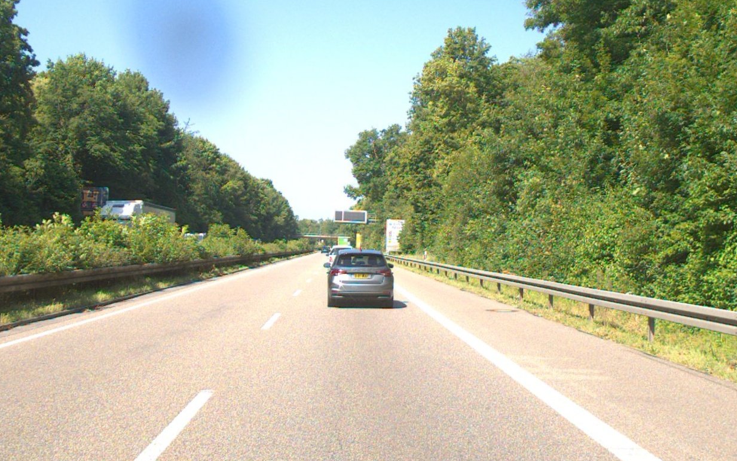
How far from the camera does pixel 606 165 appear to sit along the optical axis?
120 ft

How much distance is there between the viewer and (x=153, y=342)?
1499 cm

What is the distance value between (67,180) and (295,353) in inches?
2666

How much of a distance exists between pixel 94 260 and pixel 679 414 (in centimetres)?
1985

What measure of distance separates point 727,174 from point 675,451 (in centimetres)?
1199

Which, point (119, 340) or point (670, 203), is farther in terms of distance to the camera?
point (670, 203)

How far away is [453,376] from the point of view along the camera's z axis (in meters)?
11.6

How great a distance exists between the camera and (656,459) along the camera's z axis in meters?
7.04

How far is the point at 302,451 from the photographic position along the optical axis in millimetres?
7165

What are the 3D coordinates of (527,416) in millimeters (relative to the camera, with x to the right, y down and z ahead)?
(1452, 1620, 8800)

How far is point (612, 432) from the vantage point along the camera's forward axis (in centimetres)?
807

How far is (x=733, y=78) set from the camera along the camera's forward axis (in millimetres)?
20618

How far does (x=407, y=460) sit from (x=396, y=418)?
1688mm

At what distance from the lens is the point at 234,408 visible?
29.7 ft

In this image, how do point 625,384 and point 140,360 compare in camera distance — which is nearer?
point 625,384

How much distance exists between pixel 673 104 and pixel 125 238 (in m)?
17.0

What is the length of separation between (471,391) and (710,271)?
10029 mm

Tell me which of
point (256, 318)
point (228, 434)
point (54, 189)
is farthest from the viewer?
point (54, 189)

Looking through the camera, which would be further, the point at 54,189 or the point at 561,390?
the point at 54,189

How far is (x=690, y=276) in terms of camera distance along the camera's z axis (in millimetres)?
19628

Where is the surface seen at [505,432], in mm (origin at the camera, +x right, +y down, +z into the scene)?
(1159, 1621, 8112)

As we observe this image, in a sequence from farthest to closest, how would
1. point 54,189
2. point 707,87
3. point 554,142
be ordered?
point 54,189
point 554,142
point 707,87

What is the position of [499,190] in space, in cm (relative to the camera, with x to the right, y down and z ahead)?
(596, -175, 4411)
